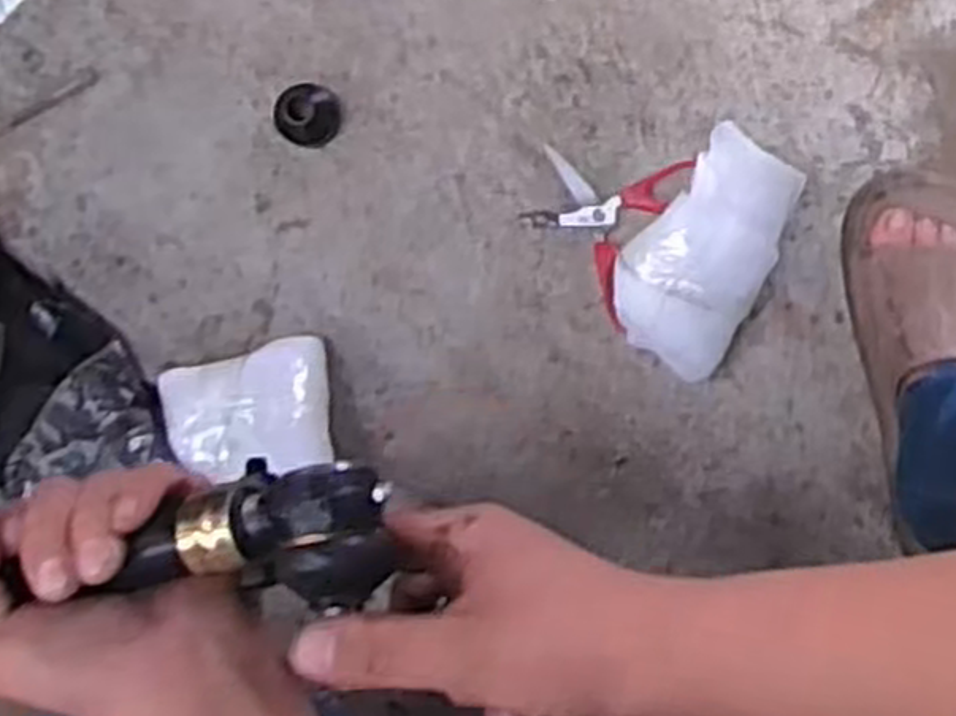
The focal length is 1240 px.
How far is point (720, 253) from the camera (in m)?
0.794
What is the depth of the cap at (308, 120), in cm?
87.3
